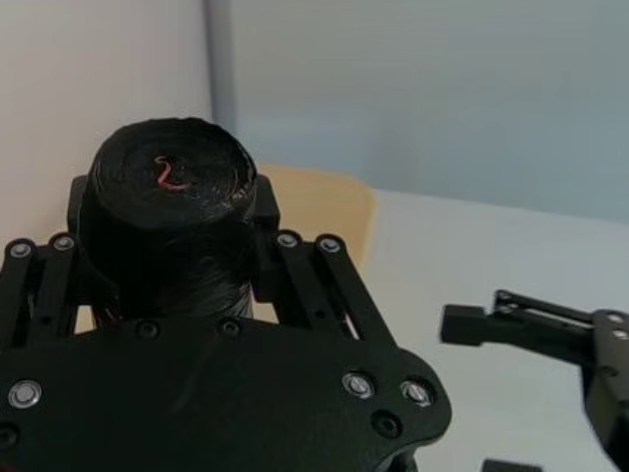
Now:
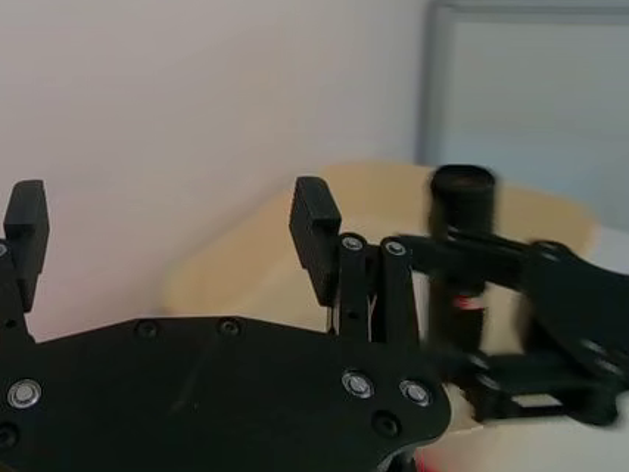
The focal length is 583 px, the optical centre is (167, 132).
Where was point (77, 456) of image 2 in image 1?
on the gripper
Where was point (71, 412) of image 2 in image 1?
on the gripper
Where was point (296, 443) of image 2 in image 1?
on the gripper
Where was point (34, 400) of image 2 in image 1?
on the gripper
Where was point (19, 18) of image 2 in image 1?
out of view
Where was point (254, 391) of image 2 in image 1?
on the gripper
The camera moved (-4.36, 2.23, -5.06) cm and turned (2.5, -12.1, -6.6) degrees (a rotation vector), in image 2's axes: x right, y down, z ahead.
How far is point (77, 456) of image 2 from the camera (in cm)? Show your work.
Match in image 1: it moves with the camera, so can't triangulate
Depth ≈ 9.6 cm
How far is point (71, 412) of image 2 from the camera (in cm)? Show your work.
Match in image 1: it moves with the camera, so can't triangulate
Depth ≈ 10.3 cm
